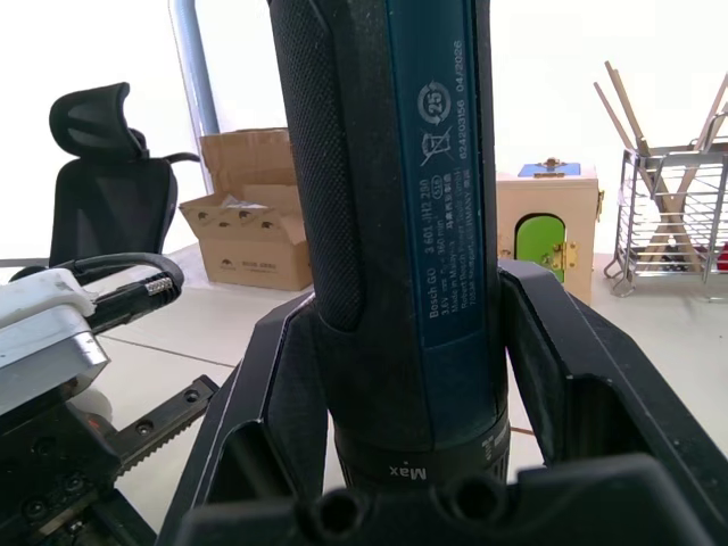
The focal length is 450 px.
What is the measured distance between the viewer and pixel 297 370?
7.7 cm

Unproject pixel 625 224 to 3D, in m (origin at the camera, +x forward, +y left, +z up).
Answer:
(0.458, -0.270, 0.050)

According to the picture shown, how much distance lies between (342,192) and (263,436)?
0.038 meters

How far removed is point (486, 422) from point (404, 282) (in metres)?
0.034

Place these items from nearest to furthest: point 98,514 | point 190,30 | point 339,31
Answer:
point 339,31 → point 98,514 → point 190,30

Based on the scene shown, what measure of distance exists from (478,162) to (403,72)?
0.018 metres

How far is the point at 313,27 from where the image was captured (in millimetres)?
62

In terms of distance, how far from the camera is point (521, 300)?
7.4cm

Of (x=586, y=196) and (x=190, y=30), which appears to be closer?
(x=586, y=196)

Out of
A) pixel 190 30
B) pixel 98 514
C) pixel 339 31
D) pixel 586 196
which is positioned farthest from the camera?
pixel 190 30

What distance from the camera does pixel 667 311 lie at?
448 millimetres

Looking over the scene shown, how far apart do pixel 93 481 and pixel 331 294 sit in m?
0.114

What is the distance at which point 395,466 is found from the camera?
8.4cm

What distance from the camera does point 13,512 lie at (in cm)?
12.2

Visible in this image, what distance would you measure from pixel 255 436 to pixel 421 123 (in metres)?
0.051

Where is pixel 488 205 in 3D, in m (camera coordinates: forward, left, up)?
(0.073, -0.020, 0.011)

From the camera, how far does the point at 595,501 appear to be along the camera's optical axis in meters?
0.046

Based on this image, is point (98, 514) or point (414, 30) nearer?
point (414, 30)

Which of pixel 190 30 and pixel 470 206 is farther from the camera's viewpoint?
pixel 190 30

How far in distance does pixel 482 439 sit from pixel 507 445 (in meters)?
0.012

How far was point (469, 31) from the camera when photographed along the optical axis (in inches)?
2.52

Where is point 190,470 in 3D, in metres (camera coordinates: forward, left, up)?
(0.059, 0.024, -0.027)

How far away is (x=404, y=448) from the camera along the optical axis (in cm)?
8.2
